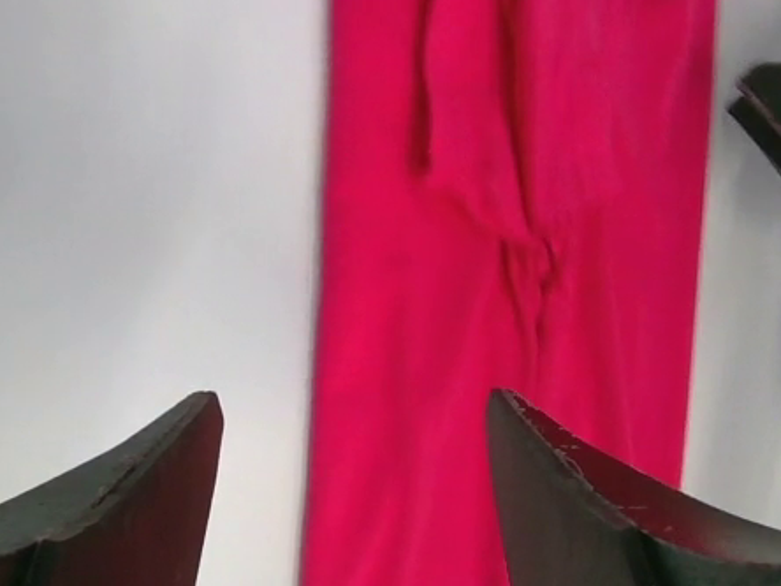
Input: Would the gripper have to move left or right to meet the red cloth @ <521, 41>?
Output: right
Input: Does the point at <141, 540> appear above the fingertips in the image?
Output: no
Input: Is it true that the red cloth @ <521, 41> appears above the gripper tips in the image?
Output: yes
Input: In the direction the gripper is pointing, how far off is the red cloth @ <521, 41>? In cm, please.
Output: about 17.3 cm
